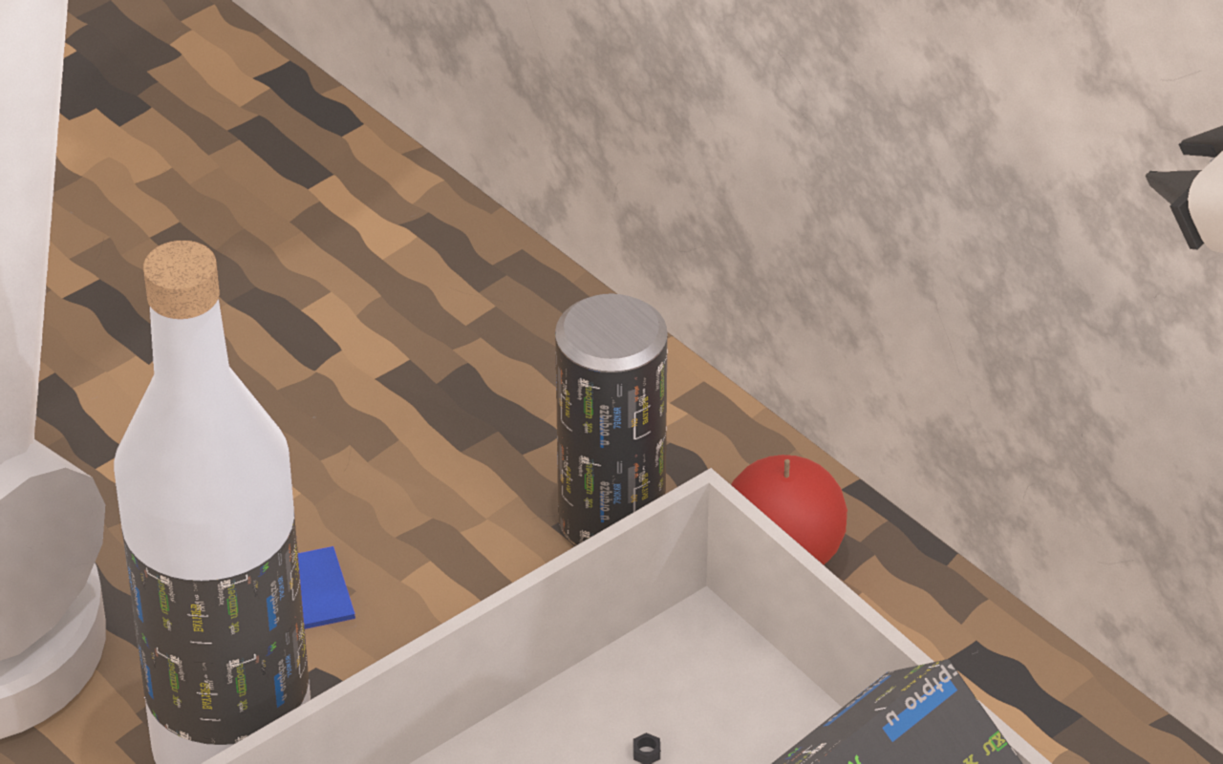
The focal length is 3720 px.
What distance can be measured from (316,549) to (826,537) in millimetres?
252

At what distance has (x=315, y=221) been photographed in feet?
6.60

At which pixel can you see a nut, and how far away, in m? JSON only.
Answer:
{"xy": [647, 742], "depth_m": 1.738}

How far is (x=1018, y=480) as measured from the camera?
2133 mm

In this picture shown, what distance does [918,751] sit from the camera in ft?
5.13

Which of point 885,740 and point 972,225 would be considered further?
point 972,225

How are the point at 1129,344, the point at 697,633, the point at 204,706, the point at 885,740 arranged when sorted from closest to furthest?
the point at 885,740 < the point at 204,706 < the point at 697,633 < the point at 1129,344

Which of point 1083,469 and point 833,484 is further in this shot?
point 1083,469

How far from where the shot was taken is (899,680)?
1.60m

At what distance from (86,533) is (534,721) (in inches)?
8.96

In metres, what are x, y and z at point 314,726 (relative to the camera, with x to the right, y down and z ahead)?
(-0.133, 0.154, 1.667)

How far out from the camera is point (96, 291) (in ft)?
6.47

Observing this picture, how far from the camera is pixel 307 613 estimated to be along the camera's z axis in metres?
1.80

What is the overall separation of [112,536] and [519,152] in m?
0.62

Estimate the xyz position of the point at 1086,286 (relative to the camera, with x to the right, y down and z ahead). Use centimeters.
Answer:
(25.5, -5.1, 199.4)

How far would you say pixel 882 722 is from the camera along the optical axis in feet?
5.12

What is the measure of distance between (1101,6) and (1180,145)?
0.16 meters

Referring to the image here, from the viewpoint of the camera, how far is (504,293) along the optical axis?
1.97 m

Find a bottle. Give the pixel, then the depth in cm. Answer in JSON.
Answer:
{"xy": [207, 530], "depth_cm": 159.6}
